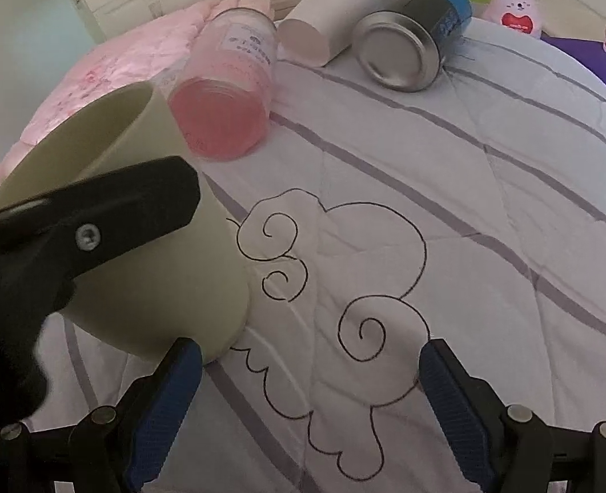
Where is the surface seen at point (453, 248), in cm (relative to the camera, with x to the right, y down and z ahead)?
(6.7, 0.1, 14.7)

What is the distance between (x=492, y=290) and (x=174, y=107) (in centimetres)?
19.5

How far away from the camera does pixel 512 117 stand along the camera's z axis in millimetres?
185

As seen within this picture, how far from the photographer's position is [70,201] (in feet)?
0.183

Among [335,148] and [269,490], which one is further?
[335,148]

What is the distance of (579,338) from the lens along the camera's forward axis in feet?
0.352

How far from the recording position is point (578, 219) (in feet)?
0.446

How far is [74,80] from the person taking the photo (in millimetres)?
1064

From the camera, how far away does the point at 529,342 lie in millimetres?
114

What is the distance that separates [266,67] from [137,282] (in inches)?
7.10

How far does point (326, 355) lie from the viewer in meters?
0.135

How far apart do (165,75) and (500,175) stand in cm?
35.4

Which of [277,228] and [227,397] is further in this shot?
[277,228]

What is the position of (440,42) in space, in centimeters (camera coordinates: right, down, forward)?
(8.9, -13.3, 18.8)

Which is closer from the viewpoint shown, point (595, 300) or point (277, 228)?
point (595, 300)

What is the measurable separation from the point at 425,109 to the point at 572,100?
0.119 metres

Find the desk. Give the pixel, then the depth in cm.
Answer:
(514, 205), 15.1 cm

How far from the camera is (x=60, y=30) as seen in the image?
7.443 ft
